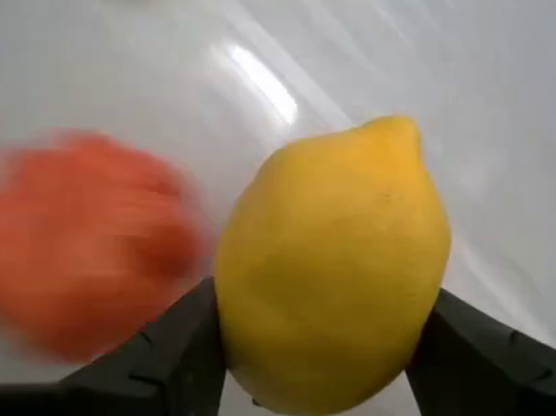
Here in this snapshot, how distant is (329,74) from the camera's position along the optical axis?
195mm

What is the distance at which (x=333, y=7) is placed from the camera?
19.5 centimetres

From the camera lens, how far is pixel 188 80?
7.59 inches

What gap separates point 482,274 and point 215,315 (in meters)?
0.149

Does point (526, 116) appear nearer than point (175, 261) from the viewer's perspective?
No

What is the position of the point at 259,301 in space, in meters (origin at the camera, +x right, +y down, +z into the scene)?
(-0.004, 0.018, 0.084)

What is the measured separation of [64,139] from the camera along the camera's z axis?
0.623 ft

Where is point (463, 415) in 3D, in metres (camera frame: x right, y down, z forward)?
(0.032, 0.036, 0.075)

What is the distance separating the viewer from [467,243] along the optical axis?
0.643 ft

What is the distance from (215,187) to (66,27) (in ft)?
0.316

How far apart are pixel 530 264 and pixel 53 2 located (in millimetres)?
242

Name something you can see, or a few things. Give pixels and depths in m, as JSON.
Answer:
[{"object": "yellow lemon", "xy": [333, 268], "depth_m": 0.078}]

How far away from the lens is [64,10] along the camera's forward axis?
0.191m

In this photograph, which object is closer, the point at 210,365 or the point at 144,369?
the point at 144,369

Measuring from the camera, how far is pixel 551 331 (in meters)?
0.197

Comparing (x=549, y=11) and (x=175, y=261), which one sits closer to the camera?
(x=175, y=261)

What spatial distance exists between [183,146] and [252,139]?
1.20 inches

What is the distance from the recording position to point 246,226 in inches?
3.44
